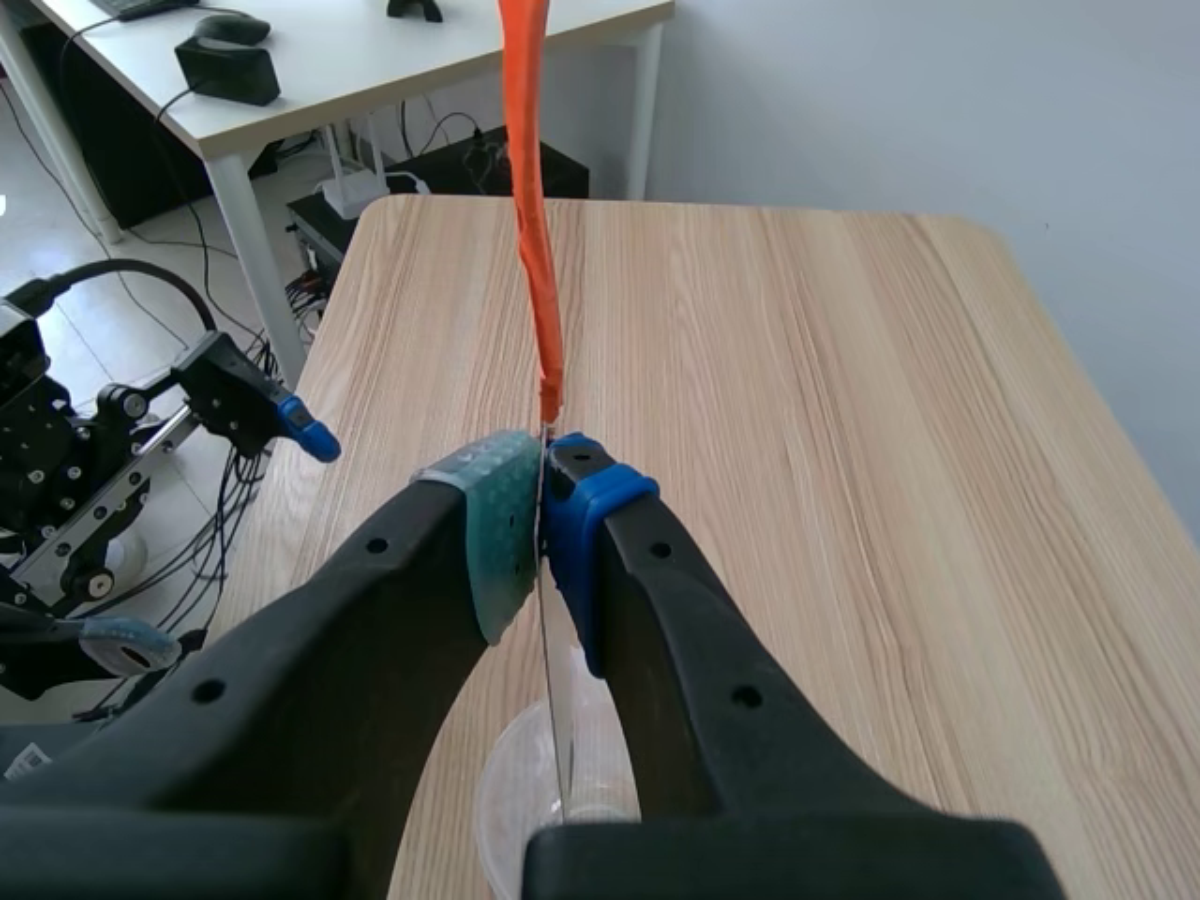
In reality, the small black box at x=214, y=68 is 57 mm wide.
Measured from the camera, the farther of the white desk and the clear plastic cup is the white desk.
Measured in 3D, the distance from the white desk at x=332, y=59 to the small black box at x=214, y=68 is 148 mm.
